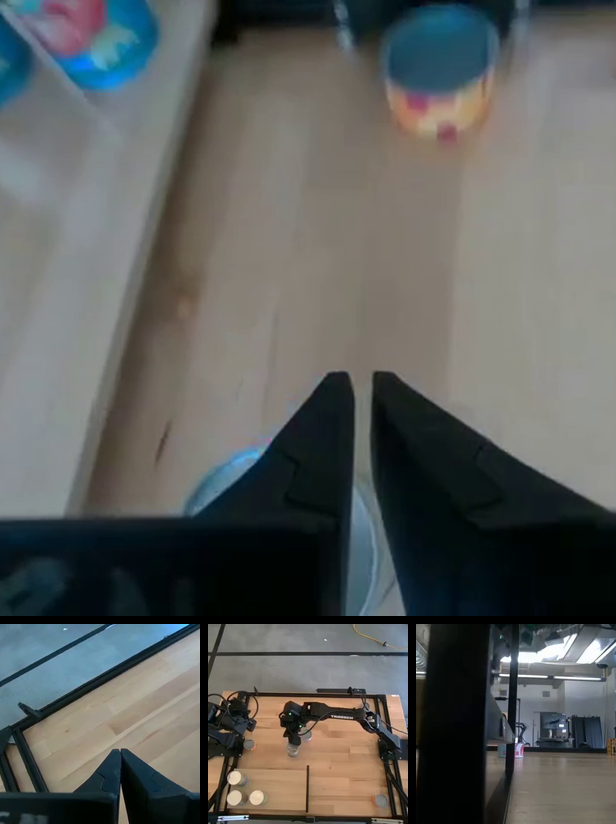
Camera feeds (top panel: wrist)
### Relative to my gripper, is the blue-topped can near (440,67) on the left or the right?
right

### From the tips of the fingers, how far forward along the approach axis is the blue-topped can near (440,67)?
24.2 cm

